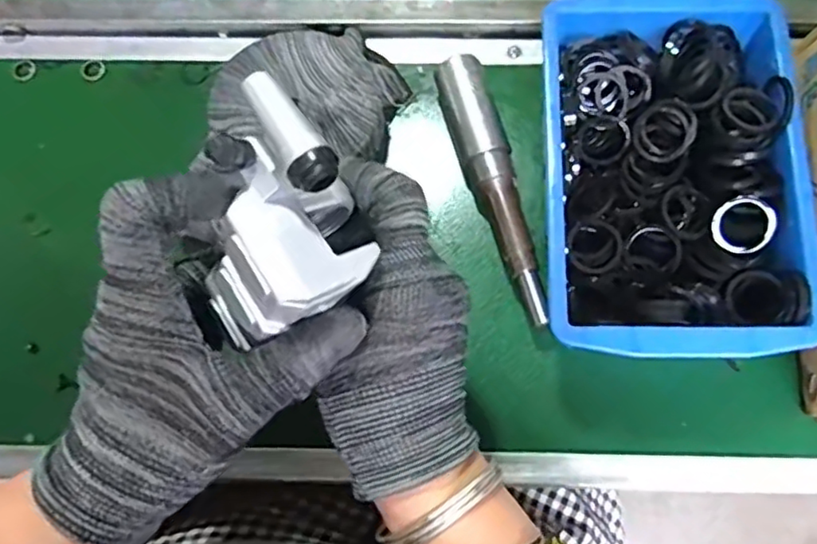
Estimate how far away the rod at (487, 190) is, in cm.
37.8
